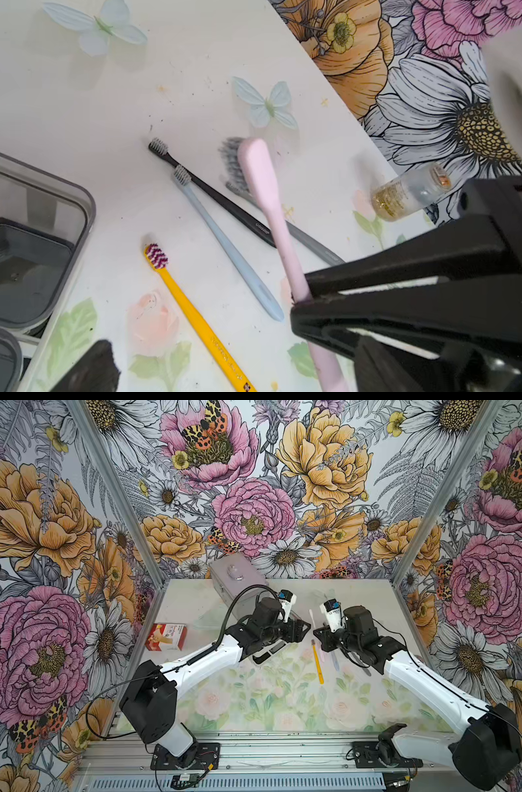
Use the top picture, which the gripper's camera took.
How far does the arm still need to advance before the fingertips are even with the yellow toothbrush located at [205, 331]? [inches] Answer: 5.8
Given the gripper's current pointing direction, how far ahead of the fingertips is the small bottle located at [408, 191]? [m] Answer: 0.331
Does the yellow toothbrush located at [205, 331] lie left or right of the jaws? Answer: left
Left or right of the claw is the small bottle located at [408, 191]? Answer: right
